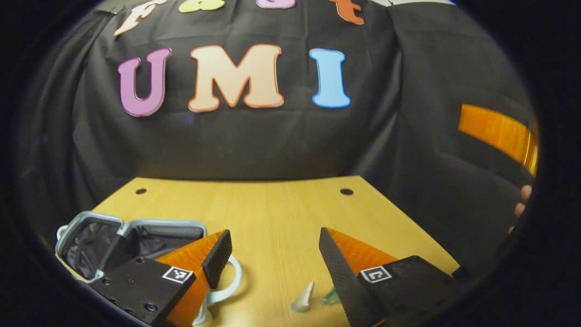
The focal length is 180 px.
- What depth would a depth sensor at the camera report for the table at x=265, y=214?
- Looks like 19.0 inches.
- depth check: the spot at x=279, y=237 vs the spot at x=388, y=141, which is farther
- The spot at x=388, y=141 is farther.
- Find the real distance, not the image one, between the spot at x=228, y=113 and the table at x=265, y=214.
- Estimated: 15.8 inches.
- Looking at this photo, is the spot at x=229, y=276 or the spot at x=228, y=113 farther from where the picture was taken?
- The farther one is the spot at x=228, y=113.
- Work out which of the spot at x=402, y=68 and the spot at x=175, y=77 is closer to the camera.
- Pretty sure it's the spot at x=175, y=77.
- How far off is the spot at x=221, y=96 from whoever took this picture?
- Its depth is about 21.0 inches.
